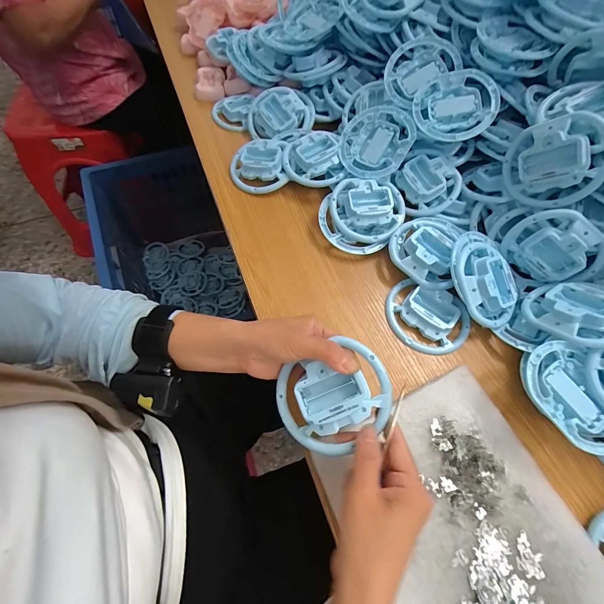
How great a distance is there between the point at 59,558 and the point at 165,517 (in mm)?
156

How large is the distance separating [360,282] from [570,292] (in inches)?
9.25

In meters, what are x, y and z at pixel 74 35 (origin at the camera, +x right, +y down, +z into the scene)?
(-0.536, -0.626, 0.712)

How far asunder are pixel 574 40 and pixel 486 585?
0.594m

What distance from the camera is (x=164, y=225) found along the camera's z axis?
1.152 meters

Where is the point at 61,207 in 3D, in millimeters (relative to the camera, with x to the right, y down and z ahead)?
(-804, -318, 1025)

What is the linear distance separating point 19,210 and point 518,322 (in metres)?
1.734

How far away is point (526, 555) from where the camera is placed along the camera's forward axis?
295 millimetres

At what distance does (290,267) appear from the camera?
424 mm

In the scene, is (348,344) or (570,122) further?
(570,122)

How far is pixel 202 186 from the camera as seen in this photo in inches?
41.58

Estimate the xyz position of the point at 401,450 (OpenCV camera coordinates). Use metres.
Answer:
(0.080, 0.120, 0.262)

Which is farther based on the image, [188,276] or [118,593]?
[188,276]

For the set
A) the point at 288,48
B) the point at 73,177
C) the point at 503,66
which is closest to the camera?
the point at 503,66

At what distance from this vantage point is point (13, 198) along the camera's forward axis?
130.4 cm

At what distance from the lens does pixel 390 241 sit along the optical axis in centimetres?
42.1

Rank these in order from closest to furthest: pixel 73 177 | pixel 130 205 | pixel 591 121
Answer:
pixel 591 121
pixel 130 205
pixel 73 177

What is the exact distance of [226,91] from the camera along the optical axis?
596 millimetres

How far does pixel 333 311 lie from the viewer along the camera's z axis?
15.83 inches

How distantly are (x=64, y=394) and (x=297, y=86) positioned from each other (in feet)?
1.931

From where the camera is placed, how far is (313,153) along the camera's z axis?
0.468 m

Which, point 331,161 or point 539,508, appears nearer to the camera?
point 539,508

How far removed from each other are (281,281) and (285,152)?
8.57 inches
